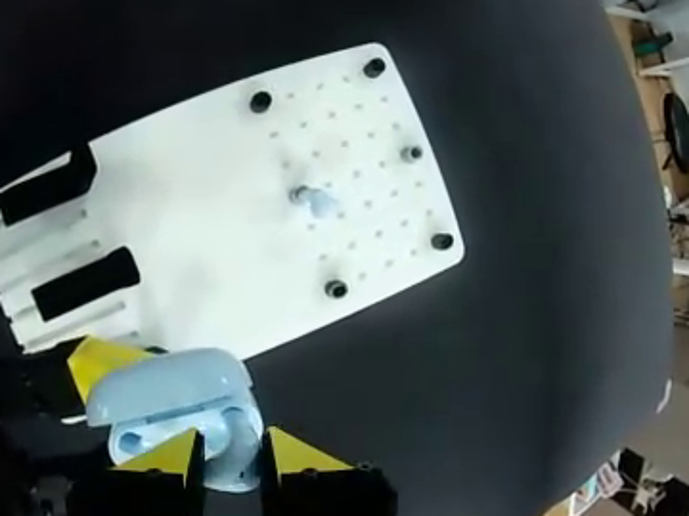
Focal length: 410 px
Pixel (211, 515) has a depth from the camera of 23.8 centimetres.
Ranking pixel (490, 186) and pixel (83, 12) by depth, the farther comes out as pixel (490, 186).
The 3D distance between pixel (490, 186) and pixel (288, 463) comes to 25.7 centimetres.
In this image, the depth of pixel (441, 98) is roughly 27.3 centimetres.
Depth-wise, pixel (293, 264) exceeds pixel (288, 463) by 15.4 centimetres.
Pixel (209, 171) sits 22.3 centimetres from the camera.
